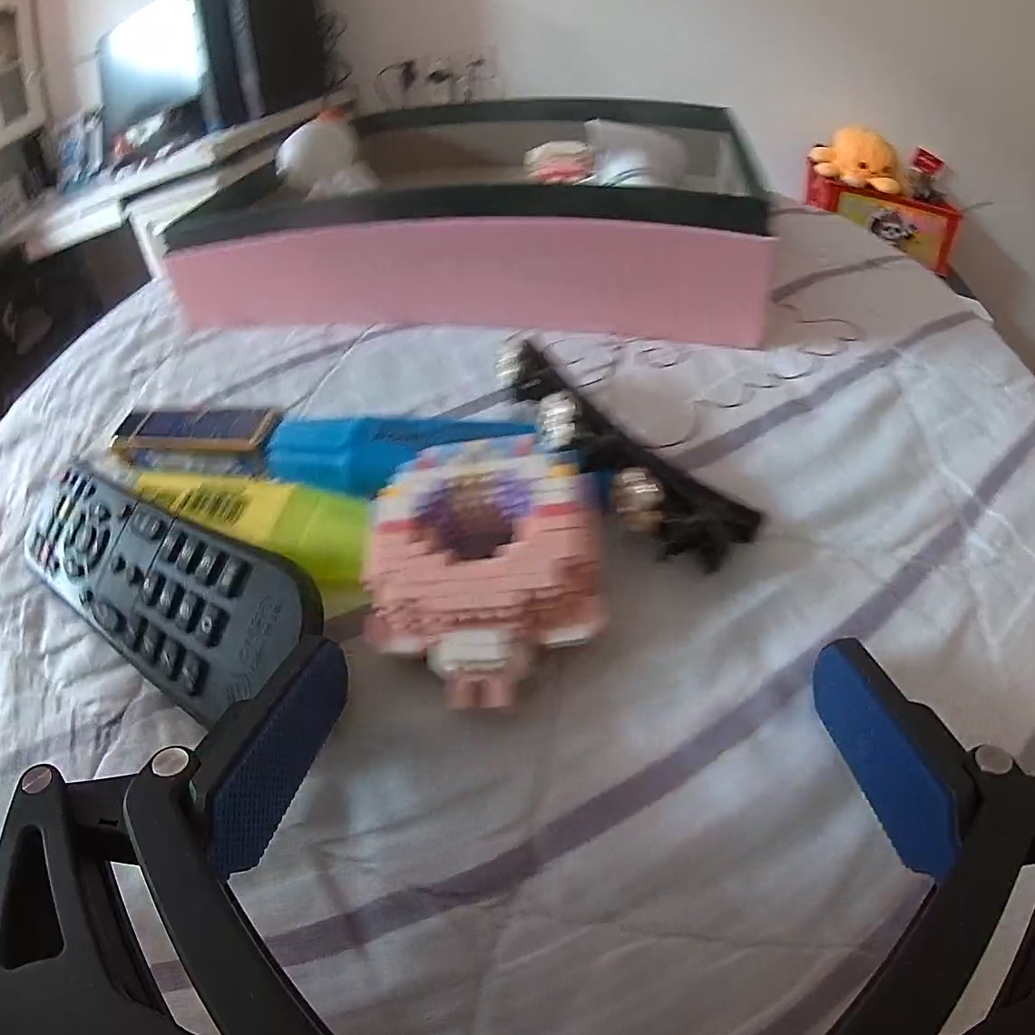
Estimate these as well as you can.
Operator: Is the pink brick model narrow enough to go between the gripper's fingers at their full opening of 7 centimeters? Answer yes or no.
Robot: Yes.
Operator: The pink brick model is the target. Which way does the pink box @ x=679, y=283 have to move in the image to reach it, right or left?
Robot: left
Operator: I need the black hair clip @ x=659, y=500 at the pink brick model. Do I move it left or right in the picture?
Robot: left
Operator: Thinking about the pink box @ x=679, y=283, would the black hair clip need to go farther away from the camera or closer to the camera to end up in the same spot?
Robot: farther
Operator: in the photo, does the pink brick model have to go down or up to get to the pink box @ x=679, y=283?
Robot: up
